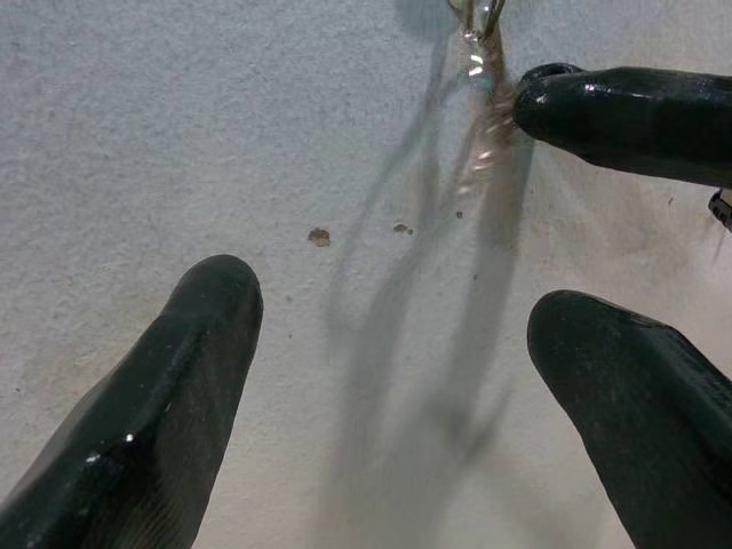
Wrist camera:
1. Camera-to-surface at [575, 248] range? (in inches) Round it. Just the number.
8
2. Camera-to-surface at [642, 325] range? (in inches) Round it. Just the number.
3
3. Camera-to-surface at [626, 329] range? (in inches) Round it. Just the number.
3
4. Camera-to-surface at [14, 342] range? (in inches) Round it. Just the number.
5
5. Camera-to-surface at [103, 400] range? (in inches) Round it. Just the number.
2
